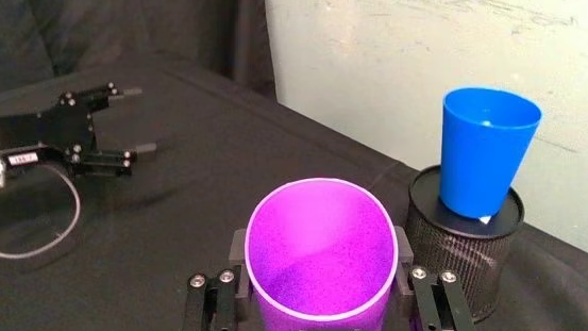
(1) I need the length of the blue cup at (482,133).
(a) 0.344 metres
(b) 0.179 metres
(c) 0.094 metres
(d) 0.659 metres
Solution: c
(2) Which one is less deep in the scene, the purple cup at (321,245) or the blue cup at (482,133)?
(a) the purple cup
(b) the blue cup
Solution: a
(3) Could you tell me how far apart the purple cup at (321,245) and the blue cup at (482,133) really are?
(a) 0.037 metres
(b) 0.075 metres
(c) 0.150 metres
(d) 0.019 metres
Solution: c
